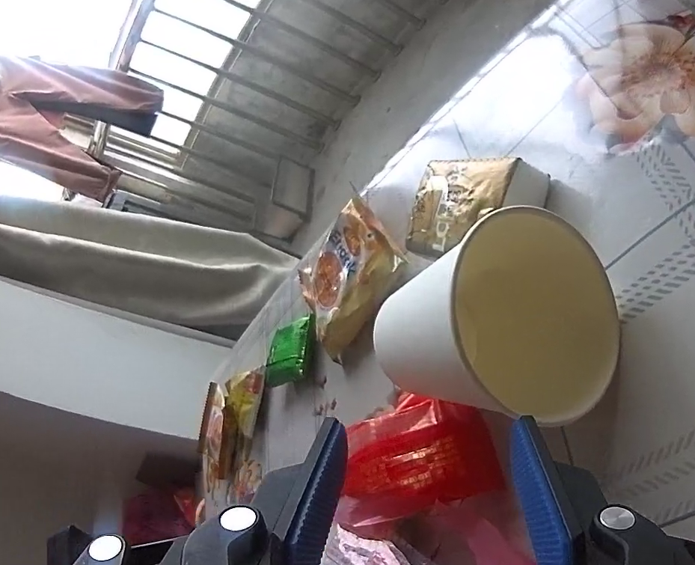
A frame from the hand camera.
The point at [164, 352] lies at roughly 115cm from the camera.
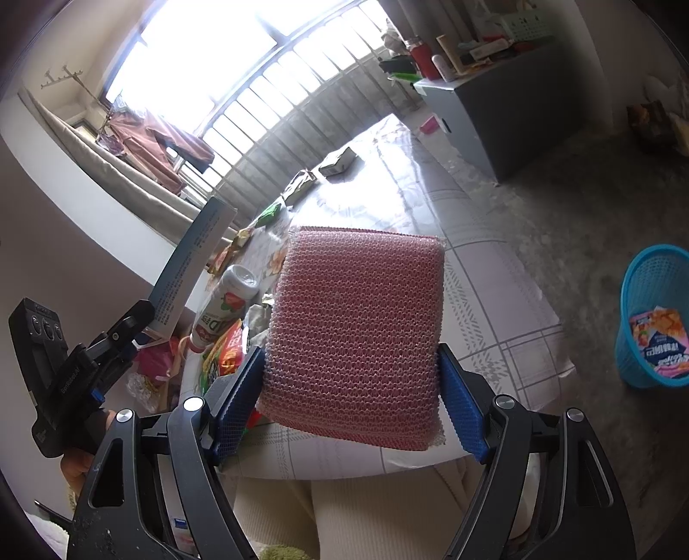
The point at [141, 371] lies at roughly 92cm from the camera.
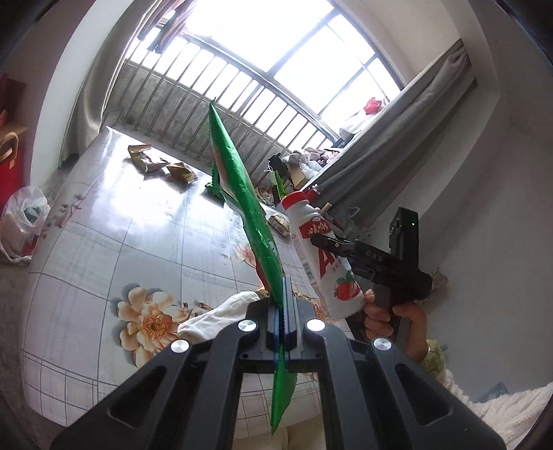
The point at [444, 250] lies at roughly 144cm from the camera.
